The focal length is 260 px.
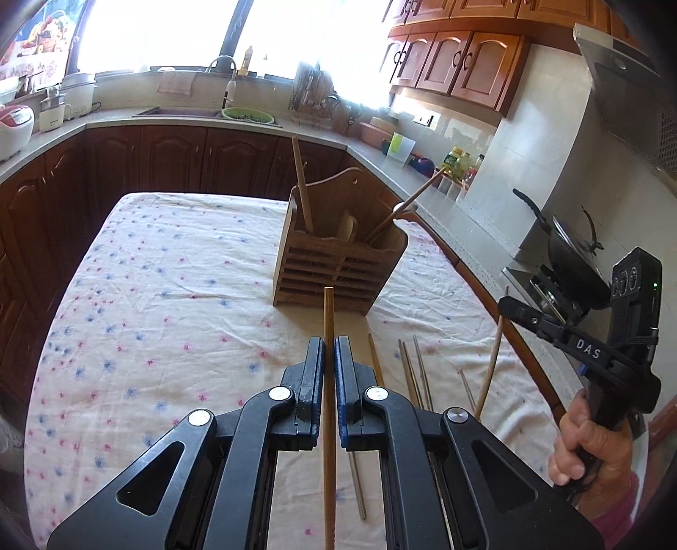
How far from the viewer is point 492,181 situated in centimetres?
80.3

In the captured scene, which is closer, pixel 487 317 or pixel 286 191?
pixel 487 317

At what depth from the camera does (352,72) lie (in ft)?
4.911

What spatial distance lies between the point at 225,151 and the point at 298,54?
40.34 inches

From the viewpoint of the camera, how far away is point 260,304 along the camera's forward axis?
0.337 meters

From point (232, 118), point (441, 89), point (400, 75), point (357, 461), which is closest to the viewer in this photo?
point (357, 461)

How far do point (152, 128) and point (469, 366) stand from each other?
144.1cm

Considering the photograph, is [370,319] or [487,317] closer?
[370,319]

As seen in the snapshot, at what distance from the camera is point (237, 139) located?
1072 mm

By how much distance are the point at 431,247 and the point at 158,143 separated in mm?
1252

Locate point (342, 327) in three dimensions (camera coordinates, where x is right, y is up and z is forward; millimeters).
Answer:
(22, -67, 349)

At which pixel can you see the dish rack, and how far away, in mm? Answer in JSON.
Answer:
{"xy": [311, 95], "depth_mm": 1288}

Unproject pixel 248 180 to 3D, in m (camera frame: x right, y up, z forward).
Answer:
(-0.396, 0.500, 1.236)

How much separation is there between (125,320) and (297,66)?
1.689m

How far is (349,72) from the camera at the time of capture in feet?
4.898

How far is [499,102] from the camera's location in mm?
657

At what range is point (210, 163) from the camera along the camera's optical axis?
3.635 ft

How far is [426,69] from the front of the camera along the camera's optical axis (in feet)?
3.248
